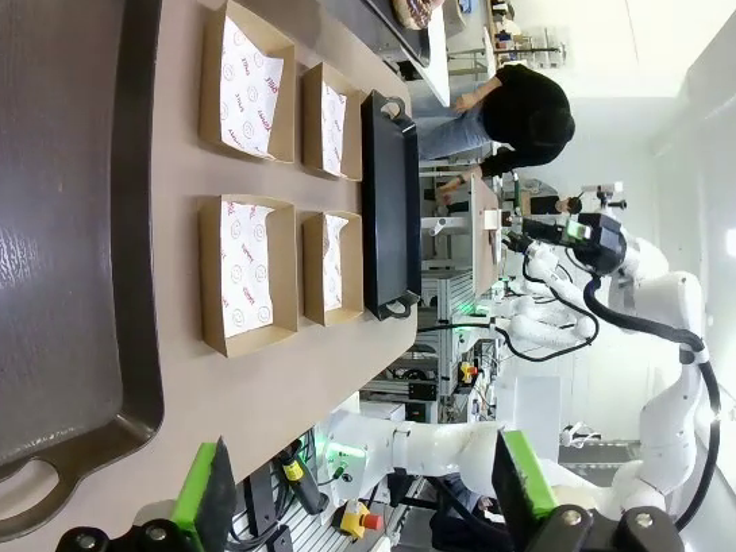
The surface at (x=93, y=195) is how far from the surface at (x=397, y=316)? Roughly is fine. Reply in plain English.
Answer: That's roughly 64 cm.
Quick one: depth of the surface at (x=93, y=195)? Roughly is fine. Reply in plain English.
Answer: The camera is 30 cm from the surface at (x=93, y=195).
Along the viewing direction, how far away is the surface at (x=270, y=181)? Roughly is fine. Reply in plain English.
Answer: Maybe 53 cm.
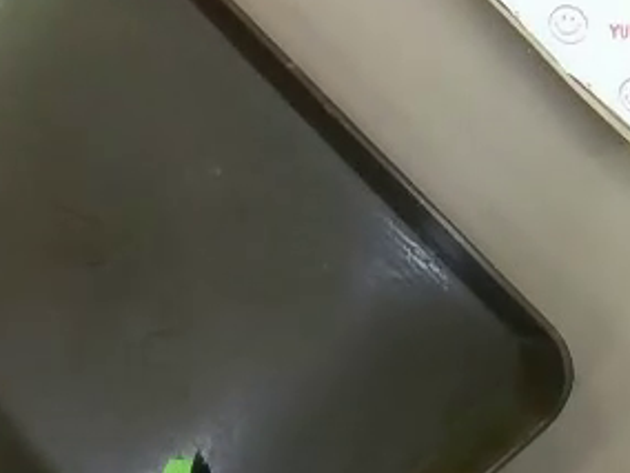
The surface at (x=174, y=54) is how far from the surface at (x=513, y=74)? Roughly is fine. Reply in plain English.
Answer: That's roughly 16 cm.
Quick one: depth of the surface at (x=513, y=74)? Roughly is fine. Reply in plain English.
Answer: The camera is 34 cm from the surface at (x=513, y=74).
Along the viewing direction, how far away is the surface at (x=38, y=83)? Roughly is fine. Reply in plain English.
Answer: Maybe 40 cm.
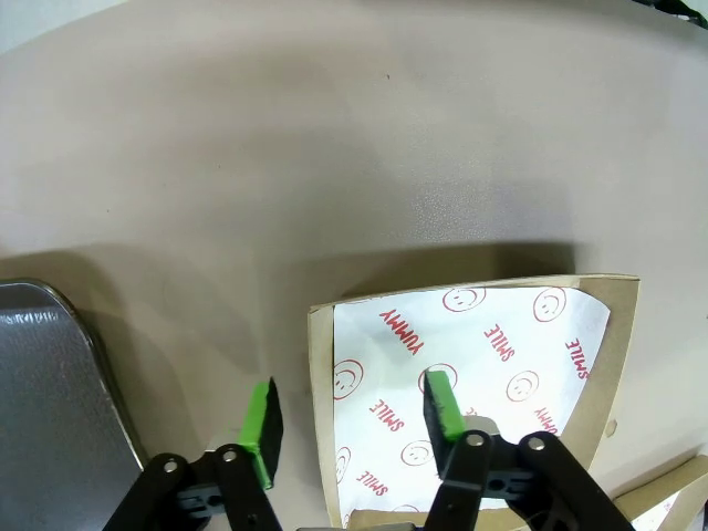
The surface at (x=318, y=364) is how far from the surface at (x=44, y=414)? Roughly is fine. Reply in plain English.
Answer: That's roughly 16 cm.
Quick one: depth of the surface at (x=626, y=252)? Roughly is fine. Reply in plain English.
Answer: The camera is 16 cm from the surface at (x=626, y=252).
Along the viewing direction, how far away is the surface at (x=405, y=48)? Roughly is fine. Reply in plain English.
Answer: Maybe 13 cm.
